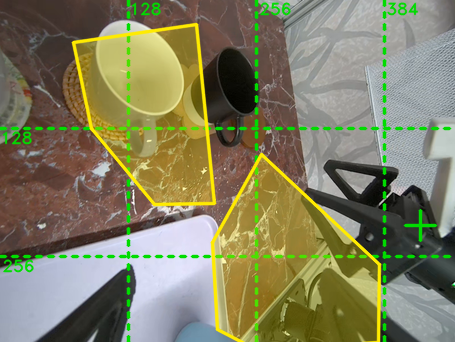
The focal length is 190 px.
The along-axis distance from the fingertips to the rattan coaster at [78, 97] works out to 0.181 meters.
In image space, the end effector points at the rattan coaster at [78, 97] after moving up.
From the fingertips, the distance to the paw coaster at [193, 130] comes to 0.273 meters.
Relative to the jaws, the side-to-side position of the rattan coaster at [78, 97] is 0.173 meters left.
